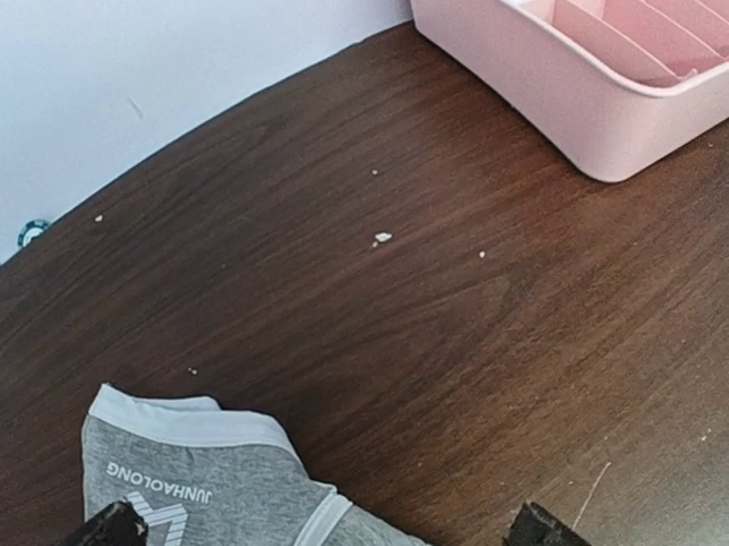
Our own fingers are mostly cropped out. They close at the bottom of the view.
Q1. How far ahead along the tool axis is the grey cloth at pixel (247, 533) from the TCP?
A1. 5.5 cm.

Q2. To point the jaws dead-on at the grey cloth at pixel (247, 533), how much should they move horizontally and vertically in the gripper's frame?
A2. Left: 3.3 cm; down: 7.5 cm.

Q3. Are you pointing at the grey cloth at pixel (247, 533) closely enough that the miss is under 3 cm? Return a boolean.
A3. False

